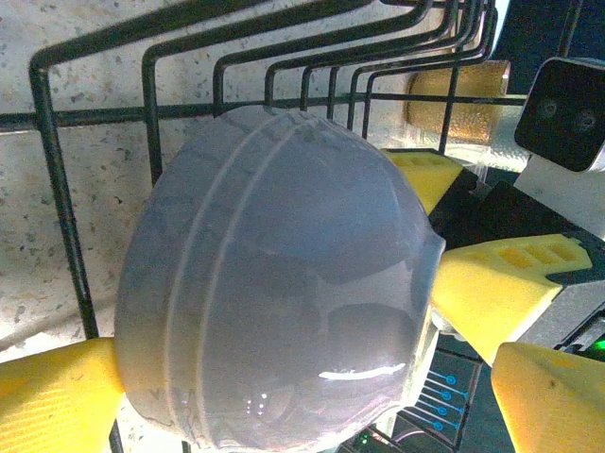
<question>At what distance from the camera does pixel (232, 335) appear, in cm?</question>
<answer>8.2cm</answer>
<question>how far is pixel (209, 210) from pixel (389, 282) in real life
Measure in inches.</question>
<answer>1.8in</answer>
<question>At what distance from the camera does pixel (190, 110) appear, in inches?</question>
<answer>5.4in</answer>
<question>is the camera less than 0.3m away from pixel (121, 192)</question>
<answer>Yes</answer>
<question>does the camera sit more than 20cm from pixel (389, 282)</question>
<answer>No</answer>
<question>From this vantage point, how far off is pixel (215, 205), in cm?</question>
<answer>8.3cm</answer>
